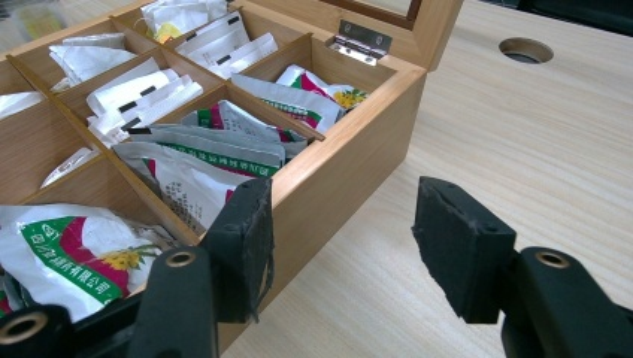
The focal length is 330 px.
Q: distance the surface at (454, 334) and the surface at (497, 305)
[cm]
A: They're about 10.8 cm apart.
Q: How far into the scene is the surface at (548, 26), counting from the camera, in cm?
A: Its depth is about 35.5 cm.
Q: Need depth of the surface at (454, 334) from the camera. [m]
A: 0.164 m from the camera.
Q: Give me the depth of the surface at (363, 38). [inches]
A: Somewhere near 7.9 in.
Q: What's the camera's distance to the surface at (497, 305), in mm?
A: The camera is 73 mm from the surface at (497, 305).
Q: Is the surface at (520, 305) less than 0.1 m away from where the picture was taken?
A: yep
